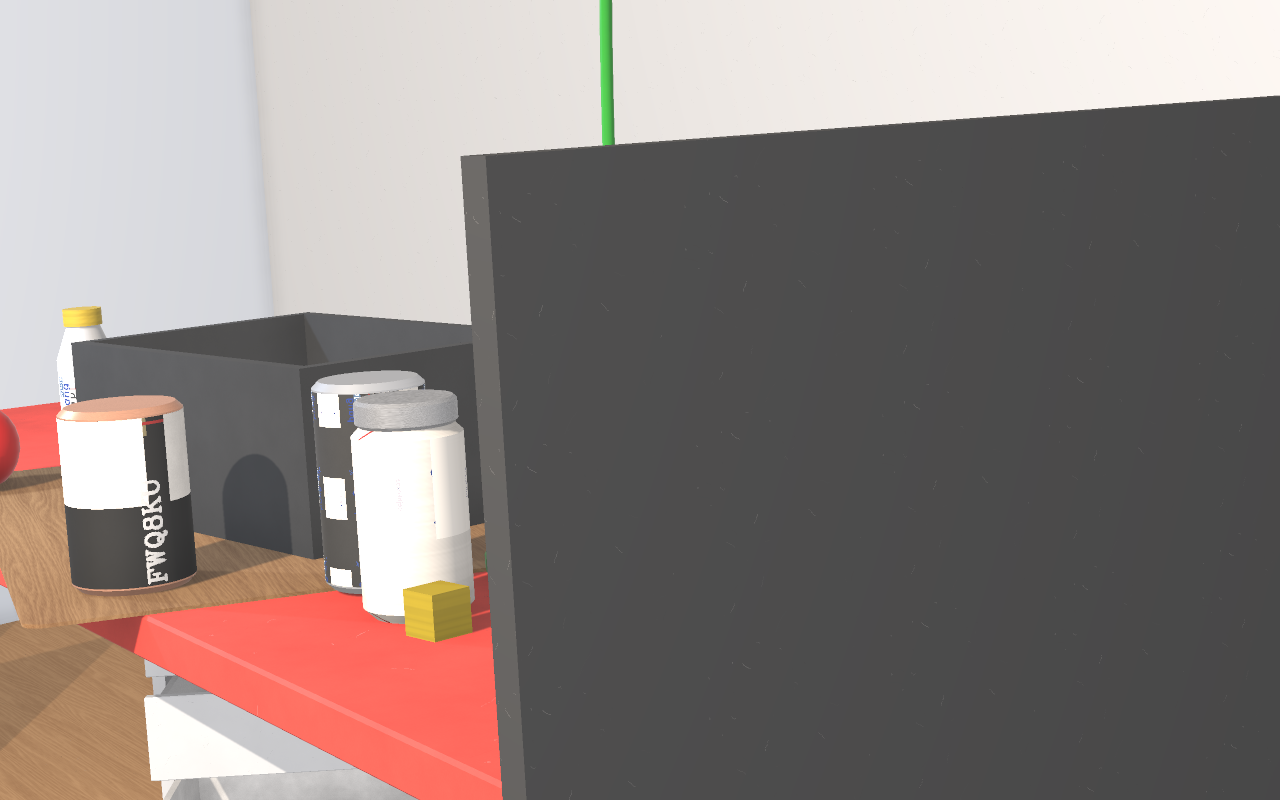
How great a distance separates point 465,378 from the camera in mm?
1458

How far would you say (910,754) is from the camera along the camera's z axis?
1005 millimetres

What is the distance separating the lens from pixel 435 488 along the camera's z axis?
1208 mm

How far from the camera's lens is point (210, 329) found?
1.661 metres

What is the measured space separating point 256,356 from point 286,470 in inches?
12.04

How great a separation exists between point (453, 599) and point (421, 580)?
3.5 cm

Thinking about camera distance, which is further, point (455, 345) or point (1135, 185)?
point (455, 345)

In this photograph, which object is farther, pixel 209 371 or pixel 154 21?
pixel 154 21

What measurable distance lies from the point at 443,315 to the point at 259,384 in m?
3.568

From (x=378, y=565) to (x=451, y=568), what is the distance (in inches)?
1.56

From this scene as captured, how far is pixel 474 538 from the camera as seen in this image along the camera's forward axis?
4.689ft

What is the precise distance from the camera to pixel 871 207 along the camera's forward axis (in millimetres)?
964

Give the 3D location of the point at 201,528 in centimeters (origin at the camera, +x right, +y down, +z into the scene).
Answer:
(-29.3, 8.6, 149.2)

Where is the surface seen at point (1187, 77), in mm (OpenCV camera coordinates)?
(888, -523, 3624)

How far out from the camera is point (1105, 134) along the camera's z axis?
1.037 m

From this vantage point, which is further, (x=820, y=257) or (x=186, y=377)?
(x=186, y=377)

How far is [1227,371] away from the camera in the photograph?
1.096 metres
